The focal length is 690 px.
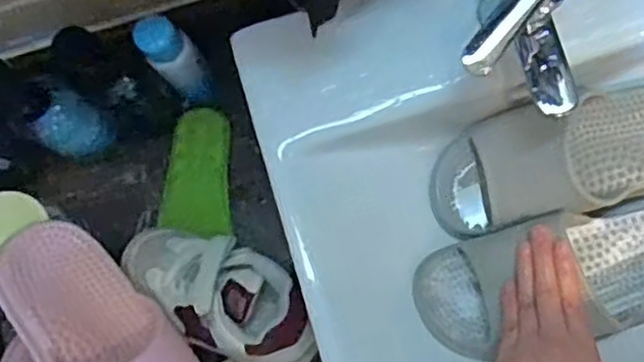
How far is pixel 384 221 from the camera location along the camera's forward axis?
1.865 ft

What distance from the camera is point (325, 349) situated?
53.4 centimetres

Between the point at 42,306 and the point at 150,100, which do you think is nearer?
the point at 42,306

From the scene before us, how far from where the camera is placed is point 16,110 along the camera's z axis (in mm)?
594

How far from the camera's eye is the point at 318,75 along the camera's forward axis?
0.575 meters

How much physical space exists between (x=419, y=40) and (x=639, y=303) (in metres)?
0.279

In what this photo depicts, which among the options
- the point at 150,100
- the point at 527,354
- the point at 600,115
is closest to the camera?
the point at 527,354

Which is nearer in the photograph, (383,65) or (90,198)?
(383,65)

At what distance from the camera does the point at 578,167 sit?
1.808 ft

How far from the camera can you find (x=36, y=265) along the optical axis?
1.829ft

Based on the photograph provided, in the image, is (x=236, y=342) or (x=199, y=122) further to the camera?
(x=199, y=122)

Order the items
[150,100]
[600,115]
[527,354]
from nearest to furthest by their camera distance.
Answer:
[527,354]
[600,115]
[150,100]

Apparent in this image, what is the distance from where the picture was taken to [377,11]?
57.8cm

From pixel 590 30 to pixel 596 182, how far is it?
14.4 centimetres

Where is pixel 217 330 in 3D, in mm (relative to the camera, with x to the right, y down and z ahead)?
(-82, 120, 576)

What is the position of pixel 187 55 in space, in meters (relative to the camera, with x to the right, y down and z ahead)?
(-0.116, -0.110, 0.609)

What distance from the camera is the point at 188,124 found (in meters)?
0.683

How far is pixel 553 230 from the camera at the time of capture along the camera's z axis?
512mm

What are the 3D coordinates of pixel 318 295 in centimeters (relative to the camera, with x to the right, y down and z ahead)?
(-0.1, 8.8, 54.3)

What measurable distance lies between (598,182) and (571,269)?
0.094 meters

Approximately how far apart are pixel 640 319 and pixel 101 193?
497mm

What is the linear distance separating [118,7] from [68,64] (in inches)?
2.43

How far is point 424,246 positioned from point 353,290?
0.074 metres
